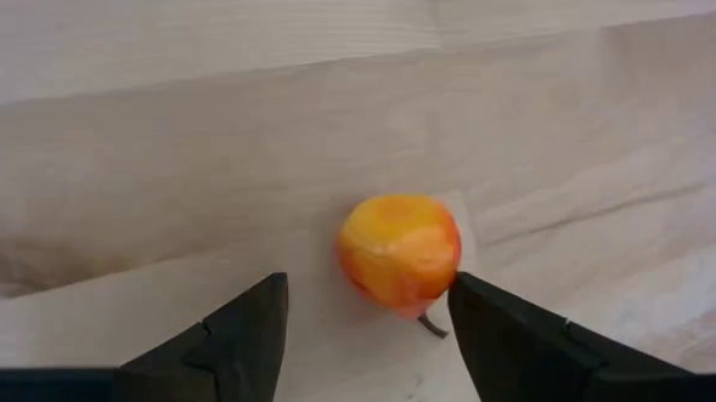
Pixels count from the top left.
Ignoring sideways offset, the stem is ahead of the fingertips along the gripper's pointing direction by 0.8 centimetres.
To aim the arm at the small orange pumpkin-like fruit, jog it 0.6 centimetres to the right and 1.9 centimetres up.
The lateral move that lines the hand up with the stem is 2.1 centimetres to the right.
